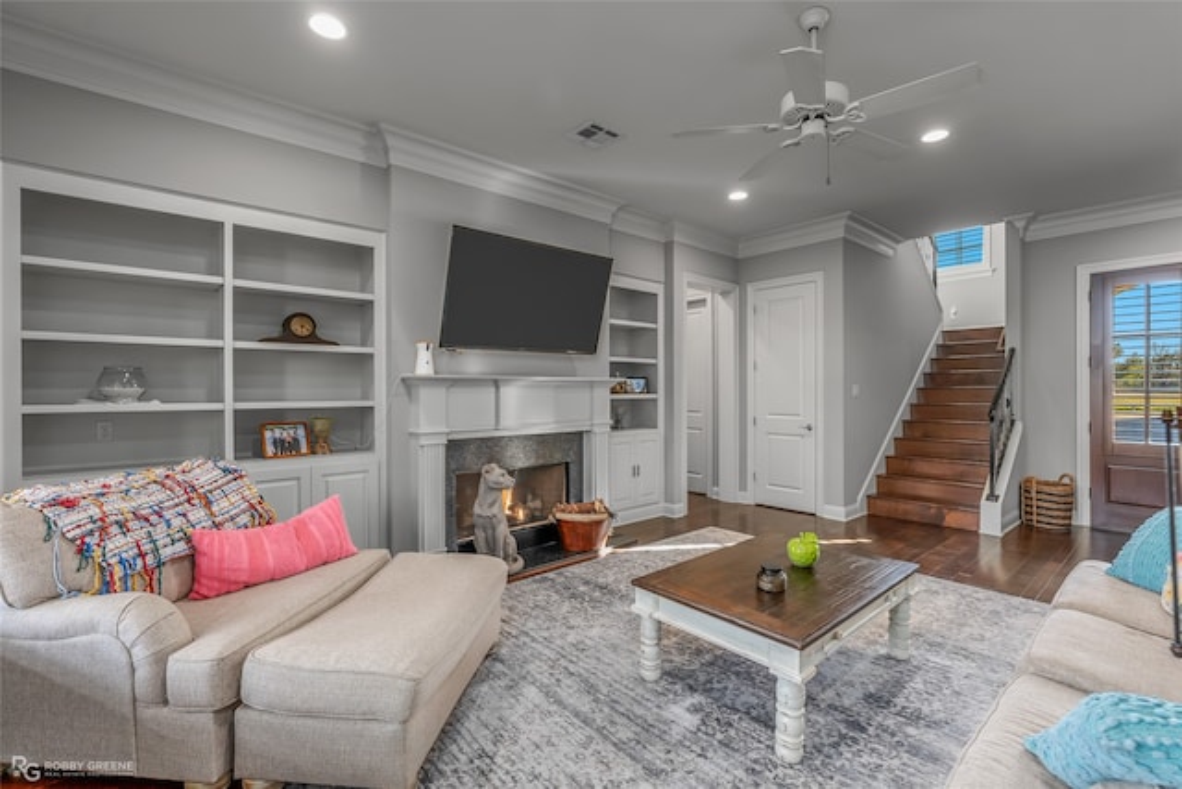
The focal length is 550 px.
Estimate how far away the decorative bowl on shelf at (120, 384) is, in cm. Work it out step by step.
Edges: (95, 384), (145, 384)
Actual size ≈ 24.8 cm
Size in pixels = 145 - 95 = 50 px
Distance = focal length · actual size / size in pixels = 550 · 24.8 / 50 = 272.8 cm
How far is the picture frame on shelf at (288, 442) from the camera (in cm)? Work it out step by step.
Edges: (260, 439), (310, 439)
Actual size ≈ 29.6 cm
Size in pixels = 310 - 260 = 50 px
Distance = focal length · actual size / size in pixels = 550 · 29.6 / 50 = 325.6 cm
